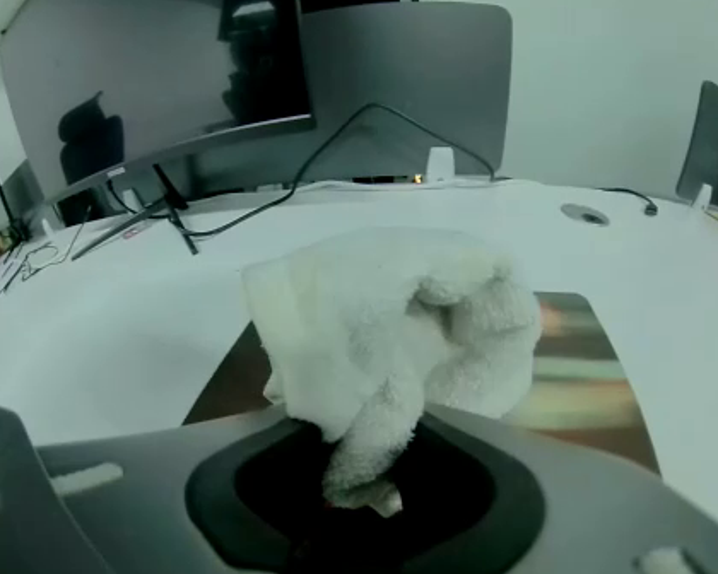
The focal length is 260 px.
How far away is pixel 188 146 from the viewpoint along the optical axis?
0.724ft

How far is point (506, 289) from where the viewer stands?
9.7 centimetres

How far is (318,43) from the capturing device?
0.710ft

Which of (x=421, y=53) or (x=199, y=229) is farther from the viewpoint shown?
(x=199, y=229)

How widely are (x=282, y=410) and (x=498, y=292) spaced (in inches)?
3.74

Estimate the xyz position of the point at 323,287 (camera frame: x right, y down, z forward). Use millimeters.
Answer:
(-11, 0, 84)

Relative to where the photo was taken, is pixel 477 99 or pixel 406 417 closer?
pixel 406 417

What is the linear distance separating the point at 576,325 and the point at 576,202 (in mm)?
217

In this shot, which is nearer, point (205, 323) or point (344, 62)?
point (205, 323)

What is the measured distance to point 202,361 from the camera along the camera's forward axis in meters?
0.142

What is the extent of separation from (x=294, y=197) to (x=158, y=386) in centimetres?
26.8

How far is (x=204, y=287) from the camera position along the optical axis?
0.199 meters

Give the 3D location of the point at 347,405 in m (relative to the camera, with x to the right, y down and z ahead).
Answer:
(-0.004, 0.039, 0.081)

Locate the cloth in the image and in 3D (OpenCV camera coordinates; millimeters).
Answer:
[395, 332], at (13, 16, 87)

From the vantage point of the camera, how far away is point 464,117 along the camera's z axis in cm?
25.0

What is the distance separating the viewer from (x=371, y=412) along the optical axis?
82 millimetres

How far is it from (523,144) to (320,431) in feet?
1.692

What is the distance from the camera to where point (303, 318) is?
83 mm
